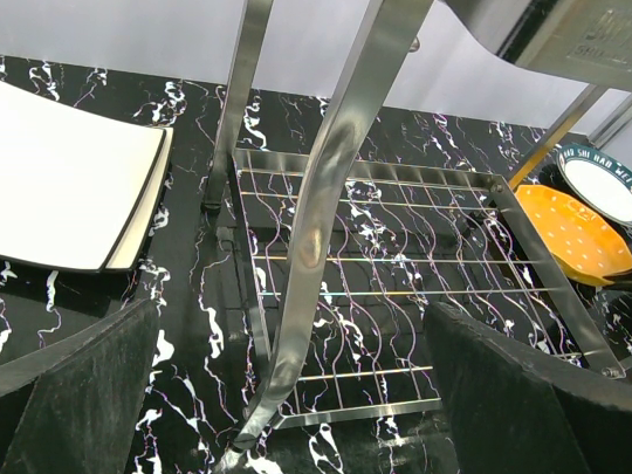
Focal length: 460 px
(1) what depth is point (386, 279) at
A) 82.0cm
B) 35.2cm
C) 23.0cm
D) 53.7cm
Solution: D) 53.7cm
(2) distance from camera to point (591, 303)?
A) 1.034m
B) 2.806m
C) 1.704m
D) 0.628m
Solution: D) 0.628m
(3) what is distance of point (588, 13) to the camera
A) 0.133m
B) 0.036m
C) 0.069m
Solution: A) 0.133m
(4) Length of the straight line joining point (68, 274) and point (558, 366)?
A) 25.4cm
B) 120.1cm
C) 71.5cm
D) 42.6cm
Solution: D) 42.6cm
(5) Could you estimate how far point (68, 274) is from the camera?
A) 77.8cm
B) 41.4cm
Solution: B) 41.4cm
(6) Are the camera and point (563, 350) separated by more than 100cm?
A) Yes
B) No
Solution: B) No
